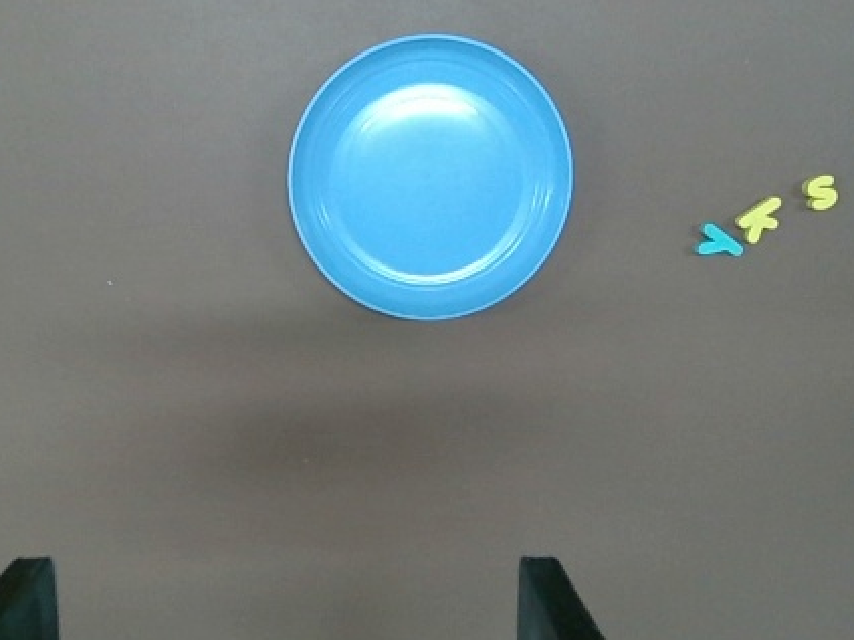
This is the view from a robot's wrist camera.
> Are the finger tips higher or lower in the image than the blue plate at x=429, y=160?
In the image, the finger tips appear lower than the blue plate at x=429, y=160.
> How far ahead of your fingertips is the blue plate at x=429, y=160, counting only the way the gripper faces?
The approach depth from the fingertips to the blue plate is about 40.6 cm.
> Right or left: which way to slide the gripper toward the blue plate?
The side of the gripper that the blue plate is on is the right.
